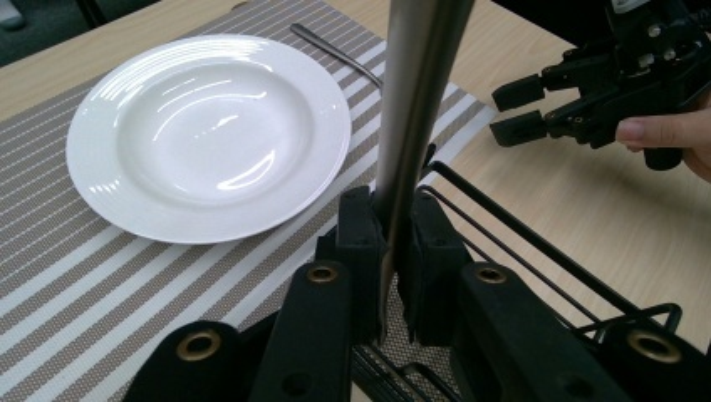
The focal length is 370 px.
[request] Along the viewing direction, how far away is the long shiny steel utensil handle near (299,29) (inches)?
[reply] About 15.9in
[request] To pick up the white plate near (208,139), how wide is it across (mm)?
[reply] About 206mm
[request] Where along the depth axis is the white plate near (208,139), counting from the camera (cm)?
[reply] About 30.8cm
